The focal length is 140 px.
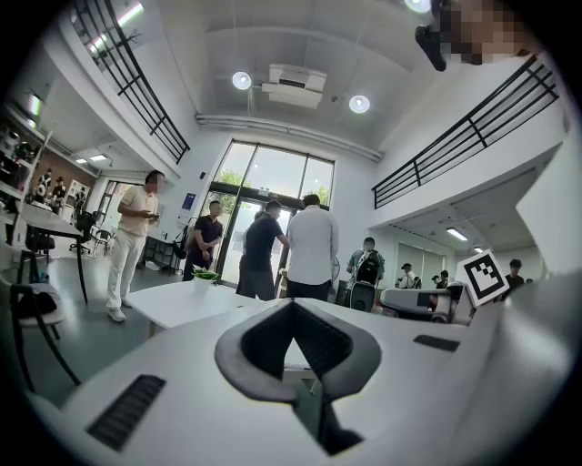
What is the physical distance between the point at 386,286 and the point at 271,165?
500.1 centimetres

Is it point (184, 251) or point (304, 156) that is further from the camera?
point (304, 156)

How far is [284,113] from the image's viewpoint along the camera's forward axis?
3.813 metres

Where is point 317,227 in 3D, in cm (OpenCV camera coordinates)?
(24.3, -5.5, 126.4)

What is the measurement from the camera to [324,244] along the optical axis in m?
1.247

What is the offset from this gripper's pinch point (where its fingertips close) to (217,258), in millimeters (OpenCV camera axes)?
(-1909, 592, 3150)

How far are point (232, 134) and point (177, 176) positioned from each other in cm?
214.5

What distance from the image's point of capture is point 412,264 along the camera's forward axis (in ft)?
12.177

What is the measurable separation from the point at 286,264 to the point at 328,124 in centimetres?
478.4

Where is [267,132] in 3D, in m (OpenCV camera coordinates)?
(-0.760, -3.197, 3.765)

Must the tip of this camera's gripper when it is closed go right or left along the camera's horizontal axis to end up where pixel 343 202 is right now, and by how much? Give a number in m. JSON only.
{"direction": "right", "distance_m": 1.432}

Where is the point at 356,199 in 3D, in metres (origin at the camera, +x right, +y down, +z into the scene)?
(1.855, -0.961, 3.704)

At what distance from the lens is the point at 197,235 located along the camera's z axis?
1822 mm

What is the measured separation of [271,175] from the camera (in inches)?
152.84

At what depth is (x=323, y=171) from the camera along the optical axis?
409.2 centimetres

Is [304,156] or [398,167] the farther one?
[304,156]

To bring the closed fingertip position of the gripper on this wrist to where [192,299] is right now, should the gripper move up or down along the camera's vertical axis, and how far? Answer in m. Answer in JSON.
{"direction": "down", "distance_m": 0.308}

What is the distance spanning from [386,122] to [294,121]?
2957mm

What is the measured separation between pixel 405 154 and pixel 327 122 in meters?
2.759

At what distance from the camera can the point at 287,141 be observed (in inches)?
148.64

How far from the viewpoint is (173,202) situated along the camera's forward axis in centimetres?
307.7

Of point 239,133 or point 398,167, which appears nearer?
point 398,167

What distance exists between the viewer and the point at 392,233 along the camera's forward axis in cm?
369.6

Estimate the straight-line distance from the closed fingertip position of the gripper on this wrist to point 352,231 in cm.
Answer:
379.3

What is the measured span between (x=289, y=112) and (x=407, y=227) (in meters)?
5.319
